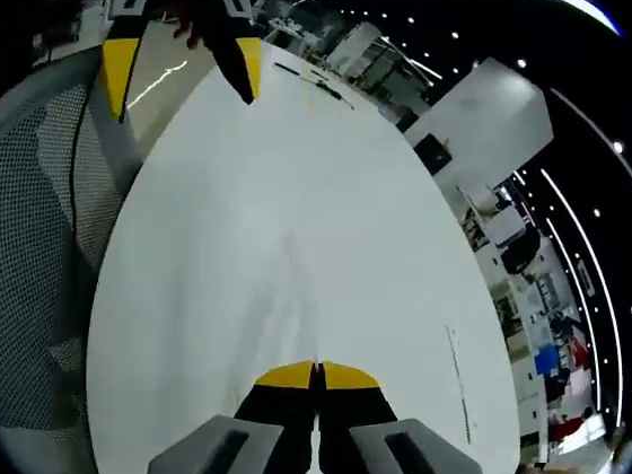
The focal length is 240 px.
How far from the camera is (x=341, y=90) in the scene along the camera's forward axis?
113.0cm

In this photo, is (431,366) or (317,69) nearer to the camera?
(431,366)

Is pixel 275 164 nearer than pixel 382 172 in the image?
Yes

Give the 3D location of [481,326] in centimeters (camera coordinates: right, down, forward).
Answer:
(52.4, 27.9, 58.0)

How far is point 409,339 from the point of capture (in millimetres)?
340

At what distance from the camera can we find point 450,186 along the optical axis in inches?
85.52

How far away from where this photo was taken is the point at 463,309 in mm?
539

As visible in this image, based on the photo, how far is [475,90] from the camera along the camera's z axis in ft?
5.420

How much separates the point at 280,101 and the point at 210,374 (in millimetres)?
626

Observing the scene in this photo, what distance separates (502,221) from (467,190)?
0.539 meters

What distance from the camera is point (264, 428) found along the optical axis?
0.050 meters

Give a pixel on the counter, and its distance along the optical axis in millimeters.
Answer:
[292,183], 381 millimeters

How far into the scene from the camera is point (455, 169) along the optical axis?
208.2 cm

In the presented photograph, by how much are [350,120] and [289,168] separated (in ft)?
1.867

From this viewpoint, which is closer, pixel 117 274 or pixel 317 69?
pixel 117 274

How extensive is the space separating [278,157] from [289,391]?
0.382 meters

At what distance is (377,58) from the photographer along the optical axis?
408.3cm

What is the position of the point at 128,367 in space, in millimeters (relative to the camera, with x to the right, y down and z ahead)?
(-151, 103, 124)
